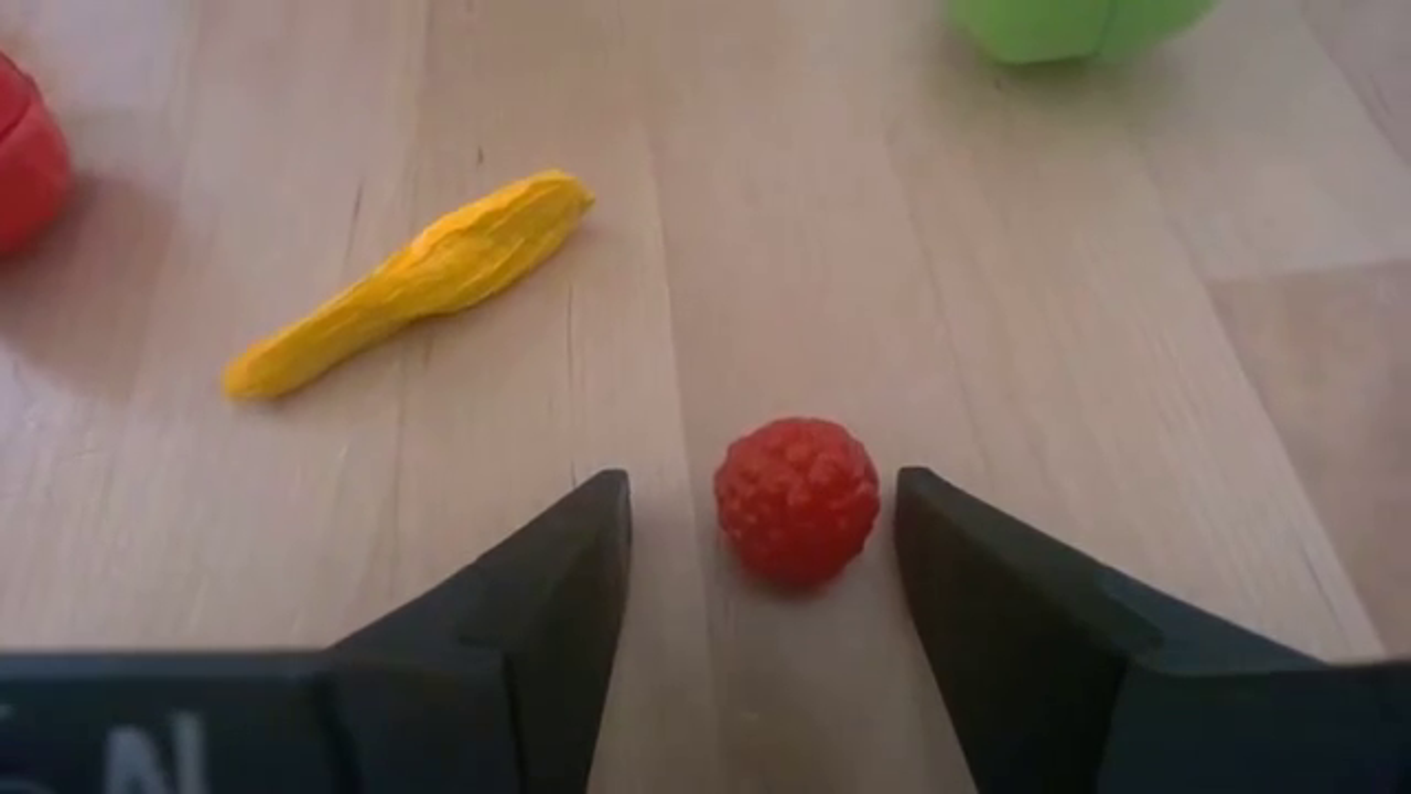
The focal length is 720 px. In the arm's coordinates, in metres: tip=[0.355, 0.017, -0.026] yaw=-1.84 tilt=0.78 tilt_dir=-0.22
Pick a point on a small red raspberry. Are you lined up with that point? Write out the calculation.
Small red raspberry: at (796, 497)
Where the gripper would land if lowered straight down: (772, 511)
Gap right in the picture ~ 0.003 m
Gap up in the picture ~ 0.000 m
Picture right, in the arm's axes = (cos(yaw), sin(yaw)) = (cos(-1.84), sin(-1.84)) = (-0.266, -0.964)
Picture up, in the arm's axes = (-sin(yaw), cos(yaw)) = (0.964, -0.266)
Move = gap right * picture right + gap up * picture up = 0.003 * (-0.266, -0.964) + 0.000 * (0.964, -0.266) = (-0.001, -0.003) m
New position = tip + move = (0.355, 0.017) + (-0.001, -0.003) = (0.354, 0.014) m
Length of the move = sqrt((-0.001)**2 + (-0.003)**2) = 0.003 m
Lined up (within 0.02 m)? 0.003 < 0.02, so yes
